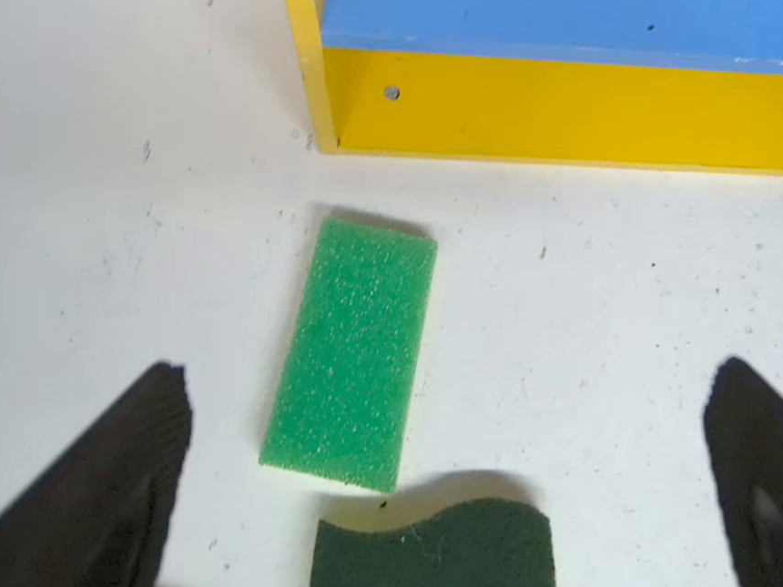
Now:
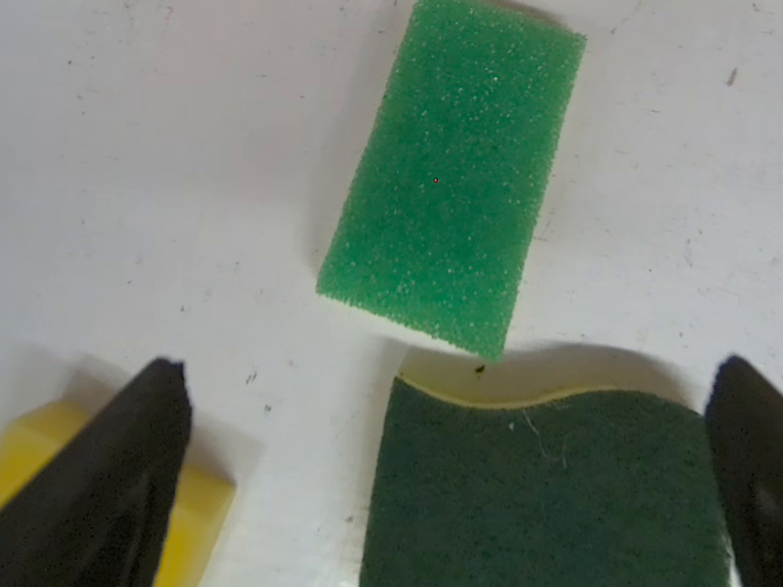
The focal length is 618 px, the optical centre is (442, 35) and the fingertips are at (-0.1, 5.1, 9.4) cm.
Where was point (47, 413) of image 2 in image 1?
out of view
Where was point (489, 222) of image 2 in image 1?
[379, 388]
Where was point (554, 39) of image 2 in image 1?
[416, 246]
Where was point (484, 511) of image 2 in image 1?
out of view
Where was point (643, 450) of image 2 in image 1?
[494, 539]
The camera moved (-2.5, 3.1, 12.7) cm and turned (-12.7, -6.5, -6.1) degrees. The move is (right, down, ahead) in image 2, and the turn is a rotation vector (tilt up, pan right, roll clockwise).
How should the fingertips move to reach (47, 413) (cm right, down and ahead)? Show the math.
Same point in image 1: out of view, so can't triangulate
Estimated depth ~ 20.2 cm
Right of the camera ~ -12.9 cm
Down from the camera ~ 11.6 cm
From the fingertips = (right, down, depth) - fingertips = (-12.9, 11.6, 20.2) - (-0.1, 5.1, 9.4) = (-12.8, 6.5, 10.8) cm
Between the fingers? no
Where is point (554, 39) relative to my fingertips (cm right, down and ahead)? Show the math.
Same point in image 1: (416, 246)
Lens distortion: small
Without the rotation = (416, 246) rotated by (12.7, 6.5, 6.1) degrees = (472, 102)
Disparity in x = 472 - 554 = -82 px
Pixels from centre = 472 - 442 = 30 px
Depth = (focal length * move right - pixels from centre * move ahead) / disparity = (618 * (-2.5) - 30 * 12.7) / (-82) = (-1545 - 381) / (-82) = -1926 / (-82) = 23.5 cm
Right of the camera = (x - centre x) * depth / focal length = (554 - 442) * 23.5 / 618 = 4.3 cm
Down from the camera = (y - centre y) * depth / focal length = (39 - 35) * 23.5 / 618 = 0.2 cm
From the fingertips = (right, down, depth) - fingertips = (4.3, 0.2, 23.5) - (-0.1, 5.1, 9.4) = (4.4, -4.9, 14.1) cm
Between the fingers? no
